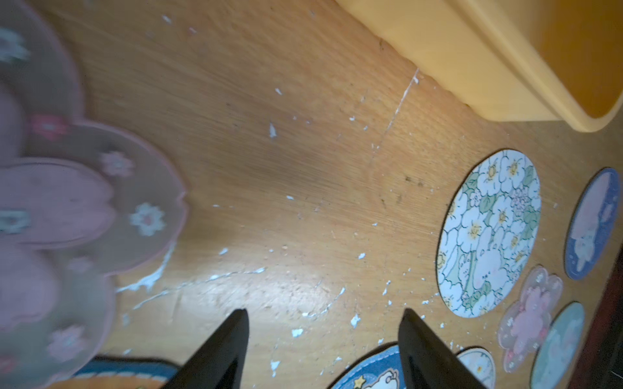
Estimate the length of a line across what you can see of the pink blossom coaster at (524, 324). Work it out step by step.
Actual span ≈ 14.7 cm
Opposite edges: (503, 361), (555, 275)
Span in pixels = √((555 − 503)² + (361 − 275)²) = 100 px
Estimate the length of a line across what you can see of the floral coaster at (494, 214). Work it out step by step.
Actual span ≈ 17.9 cm
Opposite edges: (460, 316), (517, 151)
Span in pixels = √((517 − 460)² + (316 − 151)²) = 175 px
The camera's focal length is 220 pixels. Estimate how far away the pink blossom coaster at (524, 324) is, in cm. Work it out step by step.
Depth = focal length × actual span ÷ span in pixels = 220 × 14.7 ÷ 100 = 32.3 cm
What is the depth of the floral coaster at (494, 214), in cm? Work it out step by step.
Depth = focal length × actual span ÷ span in pixels = 220 × 17.9 ÷ 175 = 22.5 cm
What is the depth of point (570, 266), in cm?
34.8
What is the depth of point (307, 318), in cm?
15.9
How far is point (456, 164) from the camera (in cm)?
19.7
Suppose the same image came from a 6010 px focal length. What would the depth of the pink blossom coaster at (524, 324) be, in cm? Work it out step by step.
Depth = focal length × actual span ÷ span in pixels = 6010 × 14.7 ÷ 100 = 883.5 cm
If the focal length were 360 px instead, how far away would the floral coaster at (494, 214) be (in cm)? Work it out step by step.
Depth = focal length × actual span ÷ span in pixels = 360 × 17.9 ÷ 175 = 36.8 cm
